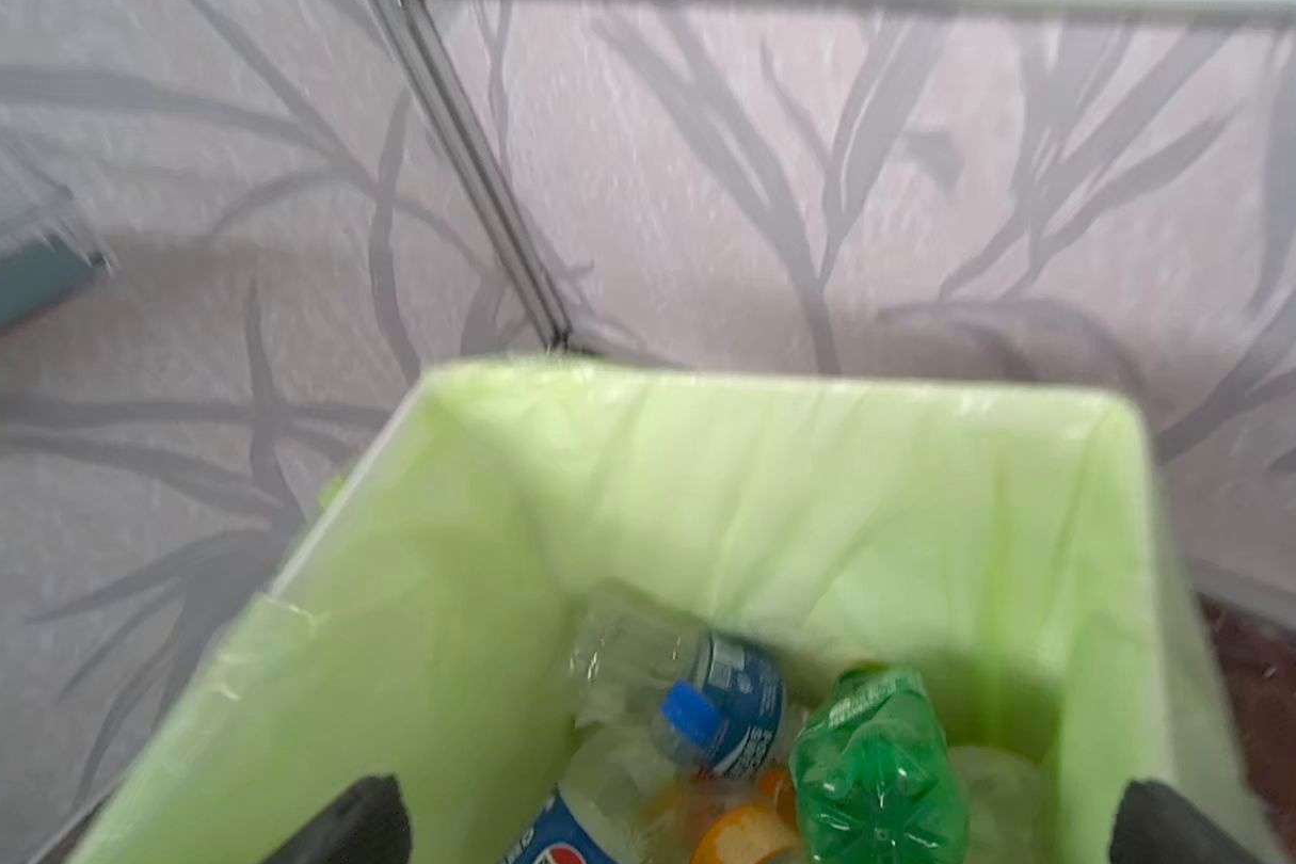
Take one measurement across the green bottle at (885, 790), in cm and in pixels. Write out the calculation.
Actual size ≈ 6.5 cm
Edge pixels: (798, 816), (955, 771)
Apparent size = √((955 − 798)² + (816 − 771)²) = 163 px
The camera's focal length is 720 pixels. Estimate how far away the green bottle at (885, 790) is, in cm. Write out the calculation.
Distance = focal length × actual size / apparent size = 720 × 6.5 / 163 = 28.7 cm
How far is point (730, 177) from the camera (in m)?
0.58
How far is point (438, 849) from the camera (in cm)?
31.9
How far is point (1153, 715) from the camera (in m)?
0.18
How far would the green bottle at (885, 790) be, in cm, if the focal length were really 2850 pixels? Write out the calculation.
Distance = focal length × actual size / apparent size = 2850 × 6.5 / 163 = 113.7 cm
